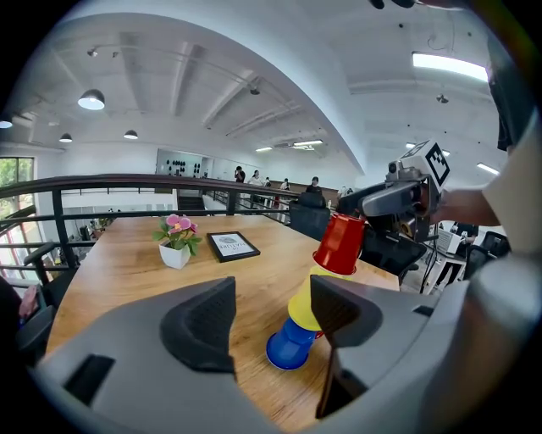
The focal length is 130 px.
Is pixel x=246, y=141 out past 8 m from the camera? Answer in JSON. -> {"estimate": false}
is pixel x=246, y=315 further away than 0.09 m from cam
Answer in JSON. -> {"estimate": true}
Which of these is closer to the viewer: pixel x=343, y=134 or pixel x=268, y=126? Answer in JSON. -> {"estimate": "pixel x=343, y=134"}
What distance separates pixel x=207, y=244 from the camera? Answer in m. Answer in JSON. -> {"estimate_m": 0.45}
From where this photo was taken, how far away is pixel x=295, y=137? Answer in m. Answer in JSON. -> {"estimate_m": 4.46}
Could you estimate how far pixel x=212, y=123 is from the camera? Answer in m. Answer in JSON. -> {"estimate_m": 4.33}
